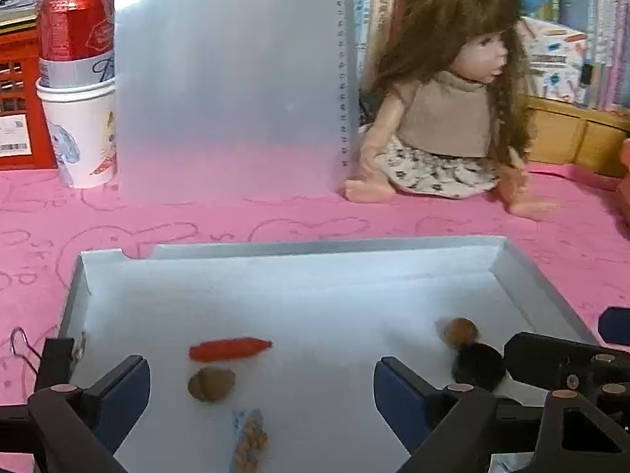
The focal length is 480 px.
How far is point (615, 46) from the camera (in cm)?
47.8
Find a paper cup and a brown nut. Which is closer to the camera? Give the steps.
Paper cup: pixel (79, 136), depth ≈ 38.4 cm
Brown nut: pixel (212, 385), depth ≈ 23.1 cm
Compare the depths: 23.1 < 38.4
Closer to the camera: brown nut
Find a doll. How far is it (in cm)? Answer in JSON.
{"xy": [447, 120], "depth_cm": 43.1}
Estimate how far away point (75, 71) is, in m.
0.347
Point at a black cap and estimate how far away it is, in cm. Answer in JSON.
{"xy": [478, 365], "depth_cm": 25.4}
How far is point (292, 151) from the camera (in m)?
0.428
